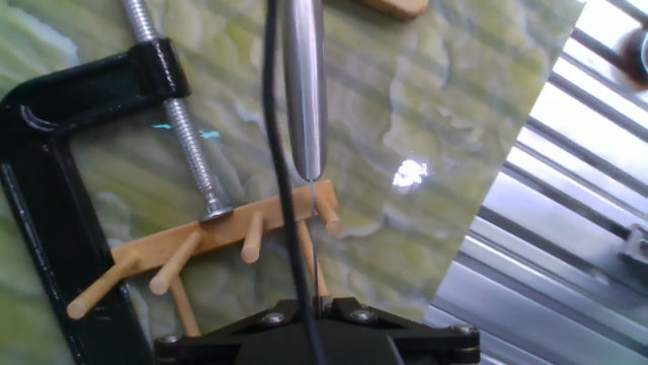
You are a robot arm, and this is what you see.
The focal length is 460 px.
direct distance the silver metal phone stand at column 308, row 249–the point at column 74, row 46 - Not in the image
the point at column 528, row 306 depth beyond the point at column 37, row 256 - 0.076 m
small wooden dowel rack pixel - column 203, row 238
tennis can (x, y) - Tennis can not found
